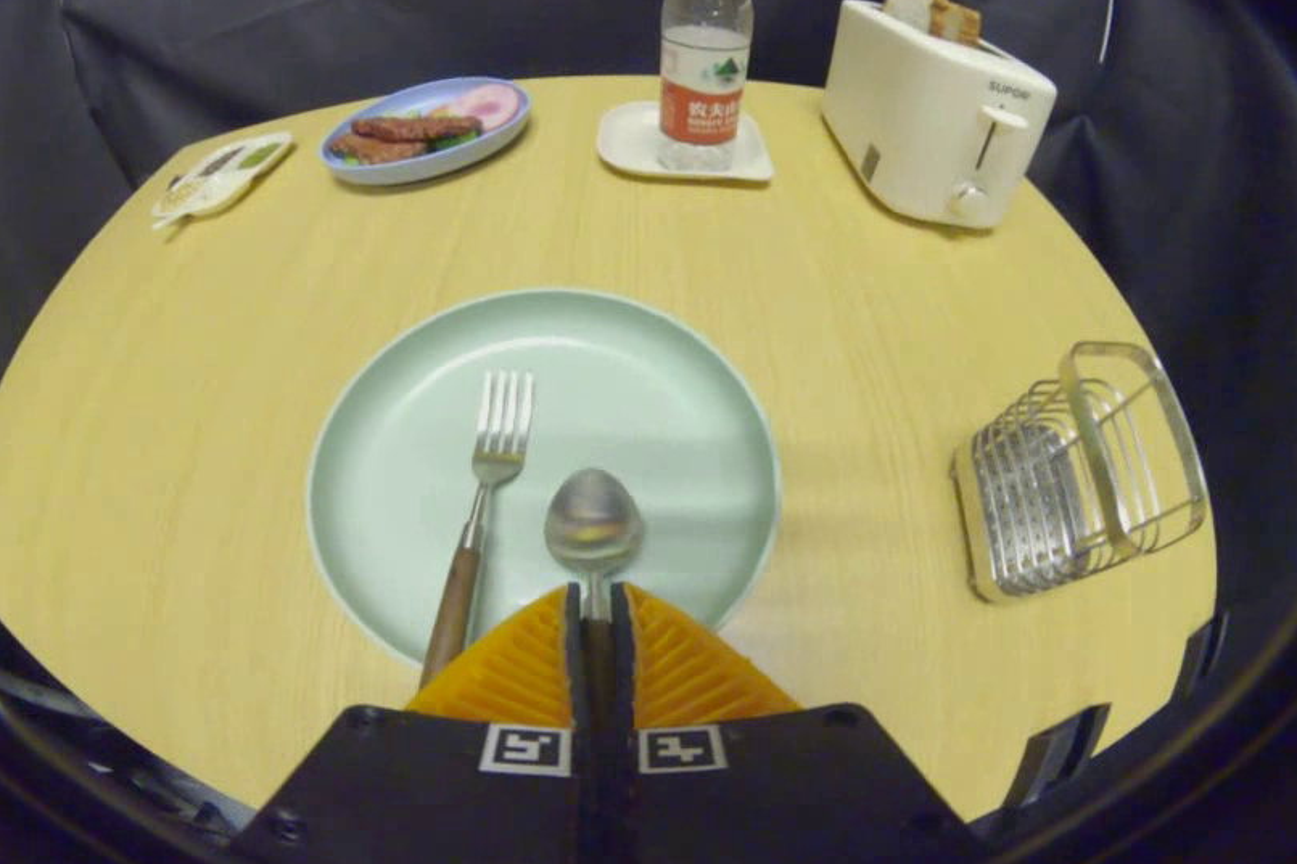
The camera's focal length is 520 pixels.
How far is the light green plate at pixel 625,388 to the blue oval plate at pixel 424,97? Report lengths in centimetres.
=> 46.7 centimetres
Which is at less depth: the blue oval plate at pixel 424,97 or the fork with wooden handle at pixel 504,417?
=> The fork with wooden handle
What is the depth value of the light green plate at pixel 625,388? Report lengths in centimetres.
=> 25.9 centimetres
